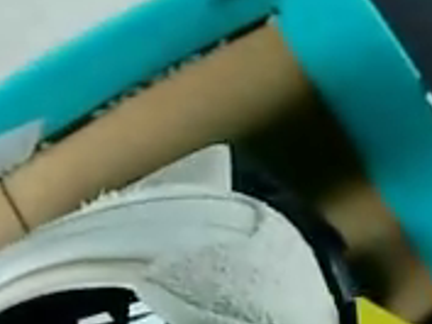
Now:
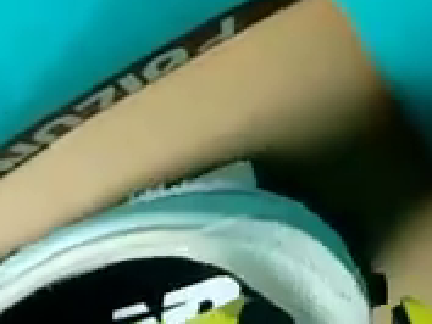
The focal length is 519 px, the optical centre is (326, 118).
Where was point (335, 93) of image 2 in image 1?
[281, 81]
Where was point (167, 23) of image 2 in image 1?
[201, 44]
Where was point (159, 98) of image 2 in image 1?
[187, 83]
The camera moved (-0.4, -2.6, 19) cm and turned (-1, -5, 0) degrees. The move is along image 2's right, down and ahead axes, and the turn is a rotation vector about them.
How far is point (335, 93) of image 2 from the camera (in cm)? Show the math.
Match in image 1: (281, 81)
Lens distortion: small
Without the rotation = (281, 81) rotated by (1, 5, 0) degrees = (326, 72)
Disparity in y = 72 - 93 = -21 px
Pixels from centre = 72 - 118 = -46 px
Depth = (focal length * move down - pixels from centre * move ahead) / disparity = (519 * (-2.6) - (-46) * 19) / (-21) = (-1349.4 - (-874)) / (-21) = -475.4 / (-21) = 22.6 cm
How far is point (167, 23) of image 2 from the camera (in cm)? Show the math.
Match in image 1: (201, 44)
Lens distortion: too large to triangulate
Depth ≈ 15.9 cm
